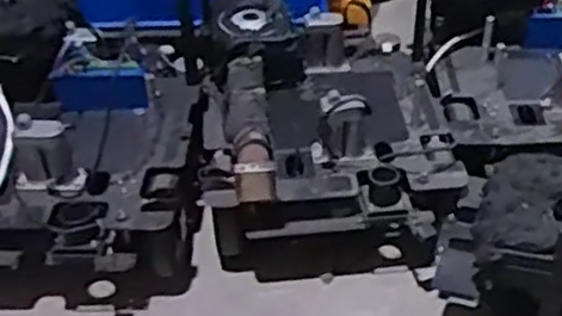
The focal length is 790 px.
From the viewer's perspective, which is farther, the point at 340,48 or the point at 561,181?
the point at 340,48

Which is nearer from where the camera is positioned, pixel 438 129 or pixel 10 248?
pixel 10 248

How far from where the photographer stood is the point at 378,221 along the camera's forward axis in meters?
1.266

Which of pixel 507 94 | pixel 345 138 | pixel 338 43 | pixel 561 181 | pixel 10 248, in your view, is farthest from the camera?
pixel 338 43

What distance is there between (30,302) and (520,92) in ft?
3.036

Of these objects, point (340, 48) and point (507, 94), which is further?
point (340, 48)

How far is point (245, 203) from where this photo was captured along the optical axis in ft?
4.074

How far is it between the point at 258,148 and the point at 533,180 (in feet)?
1.418

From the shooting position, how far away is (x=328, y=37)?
161.5 cm

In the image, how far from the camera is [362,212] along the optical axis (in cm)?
126.7

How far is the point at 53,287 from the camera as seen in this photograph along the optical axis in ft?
4.336

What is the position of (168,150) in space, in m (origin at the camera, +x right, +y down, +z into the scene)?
(-0.183, -0.011, 1.349)

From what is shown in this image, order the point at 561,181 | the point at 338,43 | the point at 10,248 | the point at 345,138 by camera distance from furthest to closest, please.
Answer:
the point at 338,43 > the point at 345,138 > the point at 10,248 > the point at 561,181

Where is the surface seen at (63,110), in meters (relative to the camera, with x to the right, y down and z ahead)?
(-0.360, -0.078, 1.389)

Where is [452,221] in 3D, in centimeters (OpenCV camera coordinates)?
(27.4, 10.0, 124.5)

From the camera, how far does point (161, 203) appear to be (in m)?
1.228

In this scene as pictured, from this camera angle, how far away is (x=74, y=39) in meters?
1.349

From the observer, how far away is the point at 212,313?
126.9 cm

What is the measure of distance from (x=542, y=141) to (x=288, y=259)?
490 mm

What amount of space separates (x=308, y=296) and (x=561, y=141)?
51.1 cm

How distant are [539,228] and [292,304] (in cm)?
47.1

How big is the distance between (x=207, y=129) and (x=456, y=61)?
546 millimetres

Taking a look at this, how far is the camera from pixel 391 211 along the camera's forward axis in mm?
1258
